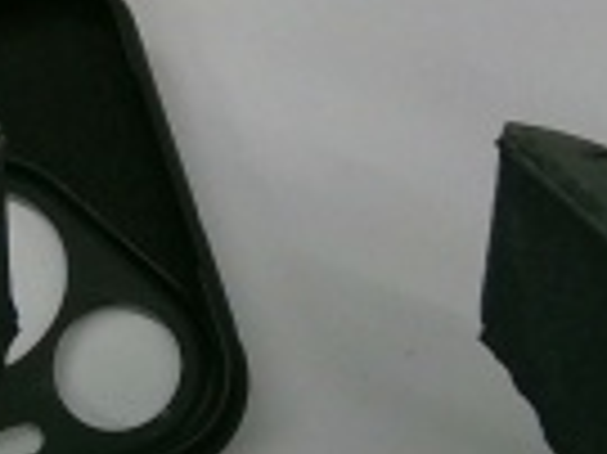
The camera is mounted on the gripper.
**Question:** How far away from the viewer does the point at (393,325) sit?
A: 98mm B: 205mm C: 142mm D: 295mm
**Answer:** C

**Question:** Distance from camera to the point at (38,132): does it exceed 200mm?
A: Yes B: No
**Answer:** B

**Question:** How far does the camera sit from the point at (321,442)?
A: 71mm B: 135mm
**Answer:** B

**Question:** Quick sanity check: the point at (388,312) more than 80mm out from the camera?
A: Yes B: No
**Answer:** A

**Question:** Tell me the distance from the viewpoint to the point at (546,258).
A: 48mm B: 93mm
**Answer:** B

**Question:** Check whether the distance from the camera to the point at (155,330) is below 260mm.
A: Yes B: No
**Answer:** A

